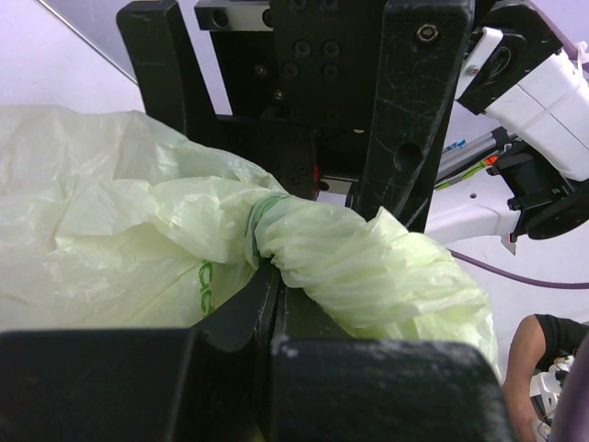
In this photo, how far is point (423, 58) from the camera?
3.87 inches

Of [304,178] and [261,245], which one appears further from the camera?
[304,178]

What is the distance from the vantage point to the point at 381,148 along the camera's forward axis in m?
0.118

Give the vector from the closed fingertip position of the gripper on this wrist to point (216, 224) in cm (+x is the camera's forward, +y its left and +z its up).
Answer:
(-2.6, 2.1, 1.7)

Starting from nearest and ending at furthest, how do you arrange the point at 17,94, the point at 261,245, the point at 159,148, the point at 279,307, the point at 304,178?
the point at 279,307
the point at 261,245
the point at 159,148
the point at 304,178
the point at 17,94

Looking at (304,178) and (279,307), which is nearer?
(279,307)

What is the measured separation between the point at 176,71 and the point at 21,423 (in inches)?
5.05

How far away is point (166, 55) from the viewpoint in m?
0.130

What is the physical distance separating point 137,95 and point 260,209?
45.9 cm

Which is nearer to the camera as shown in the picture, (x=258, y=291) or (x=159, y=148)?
(x=258, y=291)

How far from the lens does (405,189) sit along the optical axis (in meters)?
0.123

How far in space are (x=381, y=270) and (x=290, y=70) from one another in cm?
8.3

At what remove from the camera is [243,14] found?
12.7 cm

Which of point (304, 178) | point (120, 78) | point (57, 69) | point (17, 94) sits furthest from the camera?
point (120, 78)

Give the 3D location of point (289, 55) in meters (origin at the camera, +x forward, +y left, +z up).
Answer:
(0.130, 0.001, 0.061)

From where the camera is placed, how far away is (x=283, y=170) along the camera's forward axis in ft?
0.564

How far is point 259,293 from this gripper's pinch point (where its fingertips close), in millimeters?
47

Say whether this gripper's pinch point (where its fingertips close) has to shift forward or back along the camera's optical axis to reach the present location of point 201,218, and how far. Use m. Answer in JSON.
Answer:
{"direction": "back", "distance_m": 0.027}

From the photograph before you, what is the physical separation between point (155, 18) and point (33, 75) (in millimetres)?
333

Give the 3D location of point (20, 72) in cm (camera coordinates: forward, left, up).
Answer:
(35.2, 26.8, 15.0)

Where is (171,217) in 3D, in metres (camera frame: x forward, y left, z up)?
(0.120, 0.040, 0.002)

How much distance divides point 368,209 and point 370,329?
50 mm

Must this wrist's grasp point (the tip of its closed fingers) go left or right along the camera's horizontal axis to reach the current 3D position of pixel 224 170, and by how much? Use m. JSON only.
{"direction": "left", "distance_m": 0.021}

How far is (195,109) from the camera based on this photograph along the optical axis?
0.147 metres

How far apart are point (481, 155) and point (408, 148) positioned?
25.05 inches

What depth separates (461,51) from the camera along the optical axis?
0.093 metres

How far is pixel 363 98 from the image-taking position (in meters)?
0.136
